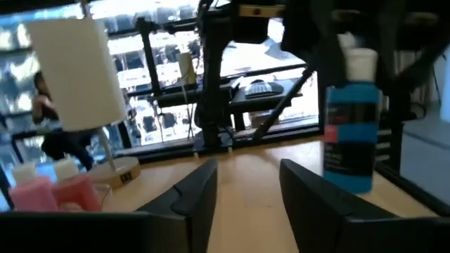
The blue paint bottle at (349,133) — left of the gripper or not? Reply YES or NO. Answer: NO.
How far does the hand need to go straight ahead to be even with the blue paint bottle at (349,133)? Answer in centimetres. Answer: 6.6 centimetres forward.
